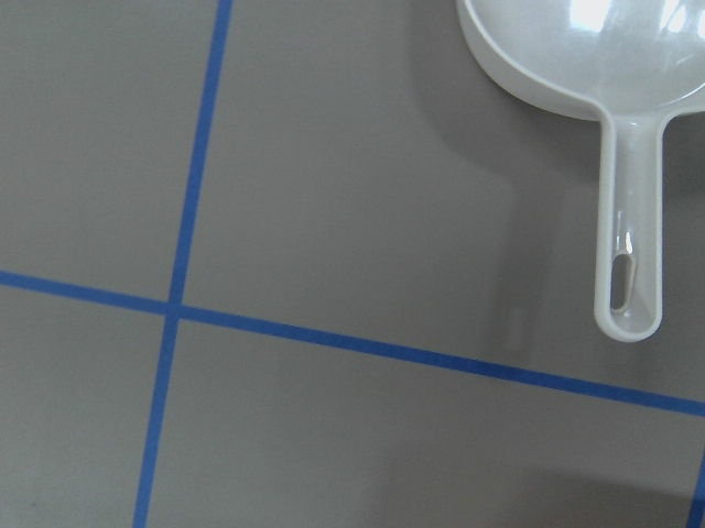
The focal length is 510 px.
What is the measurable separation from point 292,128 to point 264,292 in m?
0.12

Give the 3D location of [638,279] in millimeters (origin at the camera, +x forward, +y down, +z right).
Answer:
(276, 7, 154)

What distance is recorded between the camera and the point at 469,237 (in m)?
0.36

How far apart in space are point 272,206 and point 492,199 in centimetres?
15.5

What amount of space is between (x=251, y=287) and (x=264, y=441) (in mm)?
114

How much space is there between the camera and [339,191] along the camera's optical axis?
1.190 ft

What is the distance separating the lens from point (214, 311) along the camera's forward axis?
1.219ft

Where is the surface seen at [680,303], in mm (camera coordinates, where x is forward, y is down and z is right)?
(358, 25, 229)

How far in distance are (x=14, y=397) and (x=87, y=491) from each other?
3.48 inches

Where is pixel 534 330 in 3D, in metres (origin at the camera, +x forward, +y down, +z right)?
(0.363, 0.045, 0.129)

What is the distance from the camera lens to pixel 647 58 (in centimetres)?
34.9

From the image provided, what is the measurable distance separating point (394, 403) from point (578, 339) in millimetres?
138

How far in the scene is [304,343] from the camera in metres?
0.37

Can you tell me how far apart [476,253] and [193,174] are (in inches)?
8.24

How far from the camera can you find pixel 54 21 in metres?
0.36

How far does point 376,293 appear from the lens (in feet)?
1.20

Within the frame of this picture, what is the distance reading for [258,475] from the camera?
37.6cm

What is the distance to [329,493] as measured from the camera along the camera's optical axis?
37.5 centimetres
